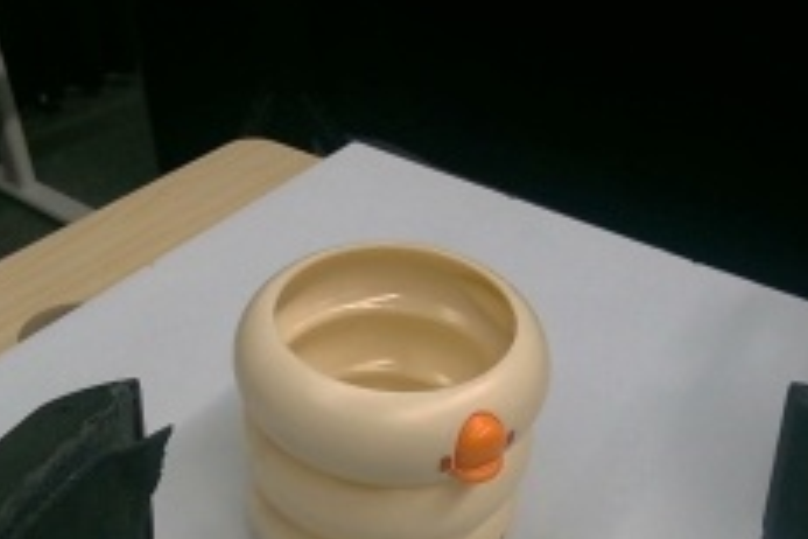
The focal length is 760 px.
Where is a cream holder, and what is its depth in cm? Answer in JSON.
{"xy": [390, 348], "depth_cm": 28.5}
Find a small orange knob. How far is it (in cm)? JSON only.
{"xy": [477, 460], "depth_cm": 21.7}
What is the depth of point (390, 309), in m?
0.282
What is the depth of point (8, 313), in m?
0.418
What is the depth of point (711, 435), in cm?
34.6
